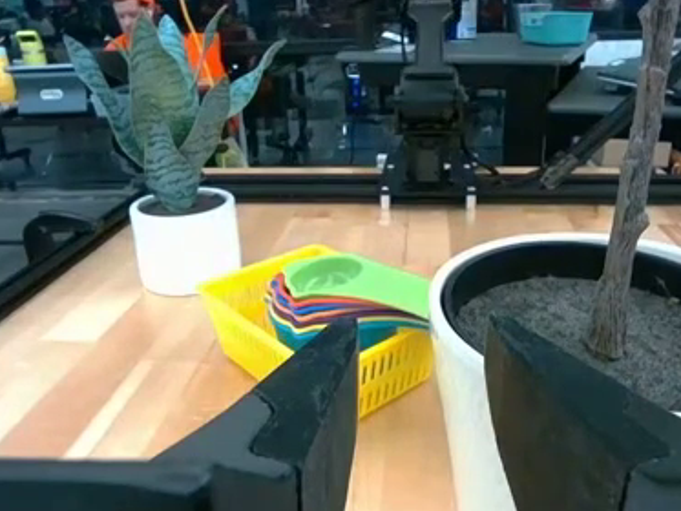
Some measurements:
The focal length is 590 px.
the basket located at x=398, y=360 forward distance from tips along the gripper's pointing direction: 220 mm
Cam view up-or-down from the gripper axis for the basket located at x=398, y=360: down
